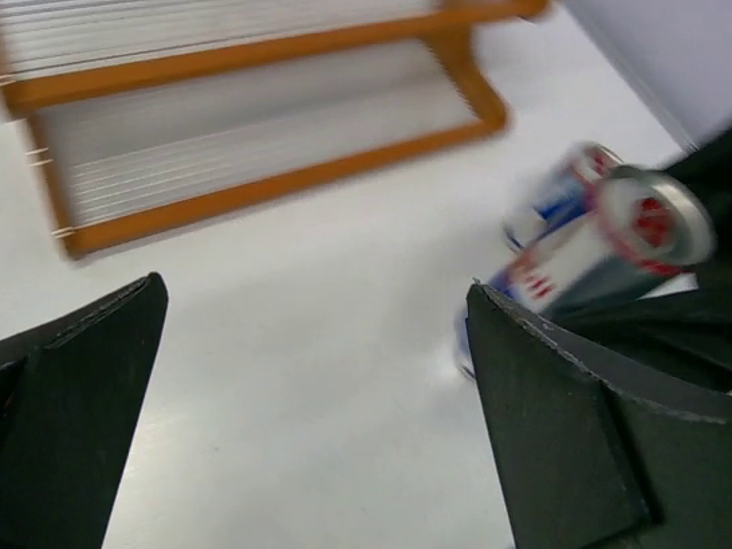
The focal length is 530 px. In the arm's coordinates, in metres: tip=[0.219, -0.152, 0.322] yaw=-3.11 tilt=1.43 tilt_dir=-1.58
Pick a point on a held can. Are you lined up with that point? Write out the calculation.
Held can: pixel (633, 242)
Spot straight below the gripper: (238, 451)
Gap right in the image ≈ 0.129 m
Gap up in the image ≈ 0.042 m
Image right, in the arm's axes = (cos(yaw), sin(yaw)) = (cos(-3.11), sin(-3.11)) = (-1.000, -0.032)
Image up, in the arm's axes = (-sin(yaw), cos(yaw)) = (0.032, -1.000)
Move = gap right × image right + gap up × image up = 0.129 × (-1.000, -0.032) + 0.042 × (0.032, -1.000) = (-0.128, -0.046) m
Target = tip + move = (0.219, -0.152) + (-0.128, -0.046) = (0.091, -0.198) m
Distance to move = √((-0.128)² + (-0.046)²) = 0.136 m
Lined up (within 0.02 m)? 0.136 ≥ 0.02, so no
